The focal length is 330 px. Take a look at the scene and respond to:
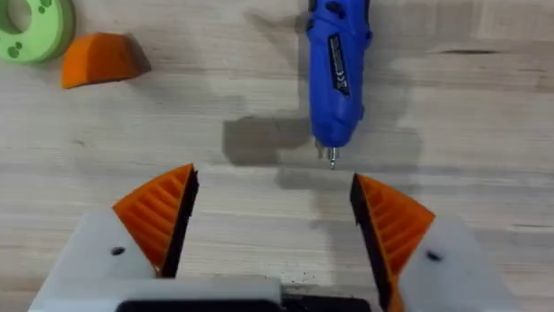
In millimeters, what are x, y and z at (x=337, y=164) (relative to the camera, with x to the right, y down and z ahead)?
(63, 8, 343)

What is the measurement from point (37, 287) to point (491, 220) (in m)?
0.530

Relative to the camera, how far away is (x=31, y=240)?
37.9 centimetres

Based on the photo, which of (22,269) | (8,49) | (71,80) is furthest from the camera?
(22,269)

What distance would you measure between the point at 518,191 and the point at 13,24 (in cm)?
52.5

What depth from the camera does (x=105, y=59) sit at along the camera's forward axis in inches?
10.10

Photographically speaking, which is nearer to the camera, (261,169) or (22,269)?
(261,169)

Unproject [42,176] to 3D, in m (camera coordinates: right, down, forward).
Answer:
(-0.252, 0.022, 0.355)

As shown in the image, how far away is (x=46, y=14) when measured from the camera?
0.937 ft

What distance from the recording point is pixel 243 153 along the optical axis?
342 mm

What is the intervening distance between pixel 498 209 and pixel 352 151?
17.3 cm

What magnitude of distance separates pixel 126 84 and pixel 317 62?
0.187 m

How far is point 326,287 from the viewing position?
1.282ft

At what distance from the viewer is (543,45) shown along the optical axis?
0.304 m

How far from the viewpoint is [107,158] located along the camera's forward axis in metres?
0.347

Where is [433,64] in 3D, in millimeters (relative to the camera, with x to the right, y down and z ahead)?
(147, -86, 311)

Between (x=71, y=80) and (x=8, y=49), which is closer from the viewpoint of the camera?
(x=71, y=80)

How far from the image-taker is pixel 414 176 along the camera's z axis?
34.6cm

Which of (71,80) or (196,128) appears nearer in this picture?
(71,80)

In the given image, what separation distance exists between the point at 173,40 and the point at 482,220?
370 millimetres

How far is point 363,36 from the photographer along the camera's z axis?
0.271m

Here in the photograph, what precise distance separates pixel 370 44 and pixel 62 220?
14.87 inches

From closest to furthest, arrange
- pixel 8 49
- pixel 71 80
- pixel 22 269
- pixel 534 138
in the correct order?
pixel 71 80 → pixel 8 49 → pixel 534 138 → pixel 22 269
